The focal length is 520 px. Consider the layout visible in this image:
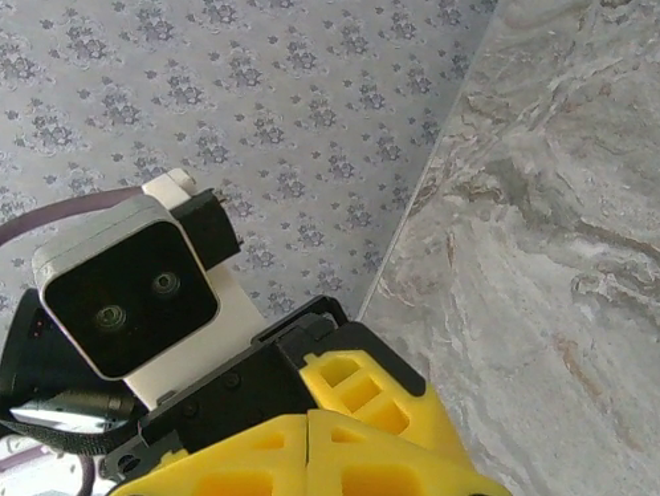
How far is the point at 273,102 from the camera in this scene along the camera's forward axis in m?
0.717

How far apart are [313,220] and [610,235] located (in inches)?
16.18

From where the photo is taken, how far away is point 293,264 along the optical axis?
31.35 inches

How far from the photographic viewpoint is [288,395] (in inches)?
6.14

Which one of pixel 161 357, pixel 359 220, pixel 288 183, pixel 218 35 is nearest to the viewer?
pixel 161 357

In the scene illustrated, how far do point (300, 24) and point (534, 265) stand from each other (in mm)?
439

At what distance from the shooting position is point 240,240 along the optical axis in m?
0.749

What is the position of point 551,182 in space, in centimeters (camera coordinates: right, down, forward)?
(24.3, -7.2, 58.0)

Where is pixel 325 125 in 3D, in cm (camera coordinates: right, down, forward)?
(-0.8, -18.0, 75.9)

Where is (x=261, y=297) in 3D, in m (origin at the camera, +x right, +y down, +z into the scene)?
(-0.105, 0.075, 0.787)

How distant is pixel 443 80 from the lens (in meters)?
0.823

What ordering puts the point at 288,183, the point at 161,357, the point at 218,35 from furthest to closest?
the point at 288,183 → the point at 218,35 → the point at 161,357

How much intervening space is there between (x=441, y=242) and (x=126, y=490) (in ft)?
2.152

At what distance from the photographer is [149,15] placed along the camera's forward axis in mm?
619

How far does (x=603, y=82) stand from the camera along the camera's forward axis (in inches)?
22.26

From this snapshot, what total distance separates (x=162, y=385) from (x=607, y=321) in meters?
0.445

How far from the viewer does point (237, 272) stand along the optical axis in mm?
760

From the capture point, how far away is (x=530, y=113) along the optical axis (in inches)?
25.10

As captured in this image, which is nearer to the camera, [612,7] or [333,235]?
[612,7]

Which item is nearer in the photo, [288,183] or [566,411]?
[566,411]

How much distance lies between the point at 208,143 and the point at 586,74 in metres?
0.466

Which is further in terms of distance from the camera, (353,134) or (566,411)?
(353,134)
